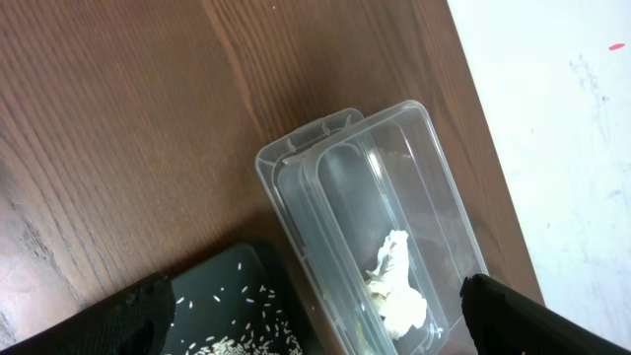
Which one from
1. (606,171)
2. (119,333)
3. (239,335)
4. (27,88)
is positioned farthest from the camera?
(606,171)

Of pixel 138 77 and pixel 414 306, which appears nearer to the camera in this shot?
pixel 138 77

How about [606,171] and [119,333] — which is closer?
[119,333]

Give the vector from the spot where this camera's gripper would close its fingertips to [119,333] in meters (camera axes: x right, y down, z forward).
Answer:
(-0.044, 0.001, -0.023)

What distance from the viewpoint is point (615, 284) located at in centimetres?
45.3

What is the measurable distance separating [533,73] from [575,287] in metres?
0.343

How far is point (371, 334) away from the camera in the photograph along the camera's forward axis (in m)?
0.299

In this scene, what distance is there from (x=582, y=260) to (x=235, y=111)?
53.9 cm

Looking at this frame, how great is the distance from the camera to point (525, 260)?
53.0cm

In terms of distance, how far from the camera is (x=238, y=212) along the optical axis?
1.015 feet

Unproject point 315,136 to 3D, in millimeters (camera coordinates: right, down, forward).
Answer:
(-2, -46, 351)

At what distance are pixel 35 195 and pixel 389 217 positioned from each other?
336 mm

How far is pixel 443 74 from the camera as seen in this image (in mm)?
460

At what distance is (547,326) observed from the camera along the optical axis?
0.204 feet

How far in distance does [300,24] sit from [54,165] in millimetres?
267

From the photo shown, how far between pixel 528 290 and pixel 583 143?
0.261 metres

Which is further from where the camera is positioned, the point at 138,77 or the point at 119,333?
the point at 138,77

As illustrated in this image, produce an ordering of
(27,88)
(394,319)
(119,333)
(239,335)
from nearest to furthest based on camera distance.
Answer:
(119,333) → (27,88) → (239,335) → (394,319)

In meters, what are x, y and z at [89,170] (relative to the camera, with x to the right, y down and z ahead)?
(-0.183, -0.007, 0.253)

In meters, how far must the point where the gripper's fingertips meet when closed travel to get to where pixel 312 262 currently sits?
0.245

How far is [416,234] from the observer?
387mm

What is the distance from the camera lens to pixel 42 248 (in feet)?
0.778

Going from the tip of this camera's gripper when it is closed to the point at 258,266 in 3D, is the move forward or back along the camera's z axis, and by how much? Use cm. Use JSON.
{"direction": "forward", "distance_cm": 21.7}

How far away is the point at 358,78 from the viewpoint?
388mm

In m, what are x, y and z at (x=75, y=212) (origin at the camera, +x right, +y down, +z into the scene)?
(-0.190, 0.026, 0.248)

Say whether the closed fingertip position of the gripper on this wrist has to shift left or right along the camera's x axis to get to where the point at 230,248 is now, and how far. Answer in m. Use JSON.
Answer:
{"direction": "left", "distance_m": 0.081}

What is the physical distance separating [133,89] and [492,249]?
1.690 ft
